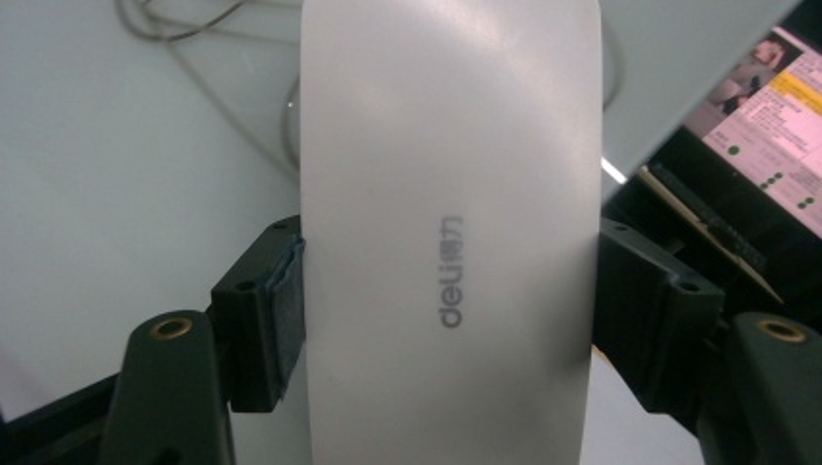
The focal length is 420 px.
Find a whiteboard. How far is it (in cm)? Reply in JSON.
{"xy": [117, 165], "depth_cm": 13.0}
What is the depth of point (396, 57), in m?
0.085
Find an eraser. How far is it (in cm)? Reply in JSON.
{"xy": [446, 146], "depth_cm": 8.6}
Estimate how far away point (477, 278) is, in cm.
8.8
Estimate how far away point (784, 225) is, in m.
1.253
